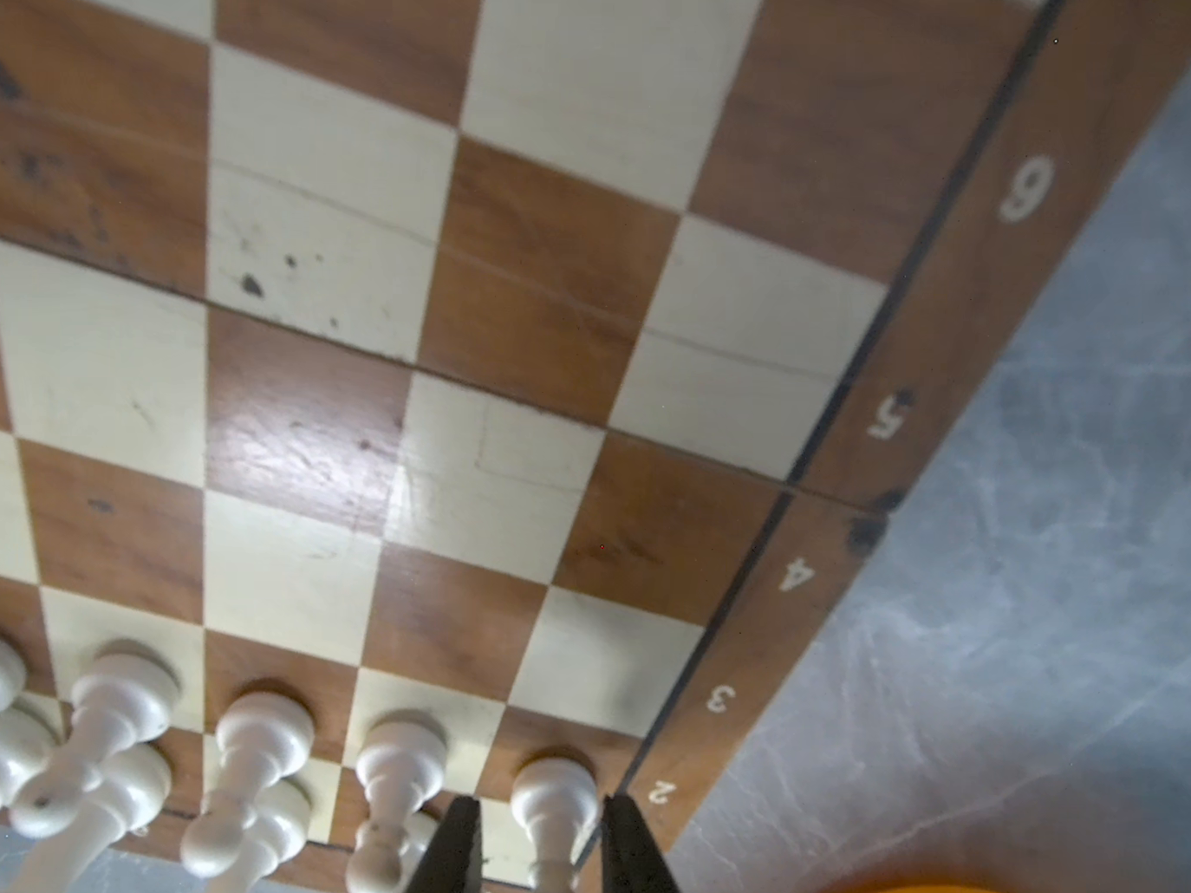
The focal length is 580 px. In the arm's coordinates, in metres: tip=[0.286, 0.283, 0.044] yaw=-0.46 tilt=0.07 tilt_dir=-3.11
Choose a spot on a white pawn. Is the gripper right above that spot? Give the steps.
White pawn: at (128, 691)
Where the gripper would land: (536, 761)
Error right in the image ≈ -0.065 m
Error up in the image ≈ 0.017 m
Image right, in the arm's axes = (cos(yaw), sin(yaw)) = (cos(-0.46), sin(-0.46)) = (0.896, -0.444)
Image up, in the arm's axes = (-sin(yaw), cos(yaw)) = (0.444, 0.896)
Move = error right × image right + error up × image up = -0.065 × (0.896, -0.444) + 0.017 × (0.444, 0.896) = (-0.051, 0.044) m
Target = tip + move = (0.286, 0.283) + (-0.051, 0.044) = (0.235, 0.327) m
Distance to move = √((-0.051)² + 0.044²) = 0.067 m
Lined up (within 0.02 m)? 0.067 ≥ 0.02, so no
